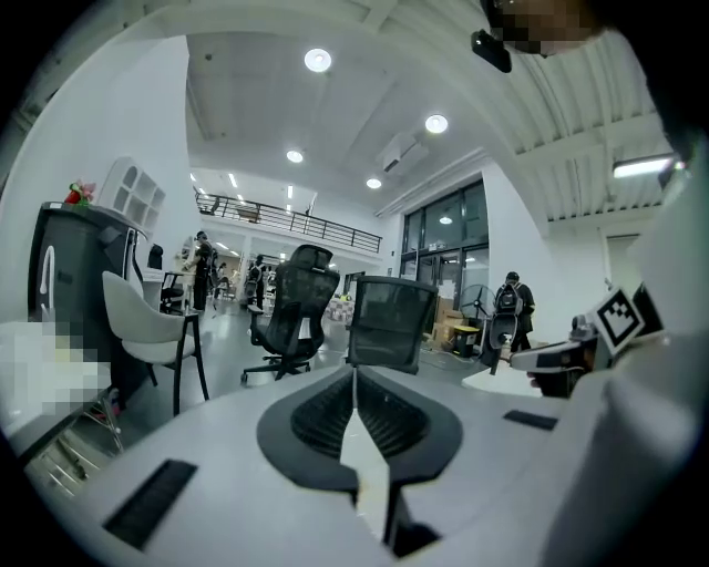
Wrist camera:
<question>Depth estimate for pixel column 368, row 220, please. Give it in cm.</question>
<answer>Approx. 731.8 cm</answer>
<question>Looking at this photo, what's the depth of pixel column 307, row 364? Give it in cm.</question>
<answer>Approx. 161.0 cm</answer>
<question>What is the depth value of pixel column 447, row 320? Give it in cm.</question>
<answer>Approx. 358.3 cm</answer>
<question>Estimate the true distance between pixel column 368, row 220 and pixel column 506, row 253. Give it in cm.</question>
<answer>Approx. 569.6 cm</answer>
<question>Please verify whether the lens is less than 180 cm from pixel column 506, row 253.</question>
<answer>Nope</answer>
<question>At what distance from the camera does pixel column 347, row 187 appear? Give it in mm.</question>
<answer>Approx. 6485 mm</answer>
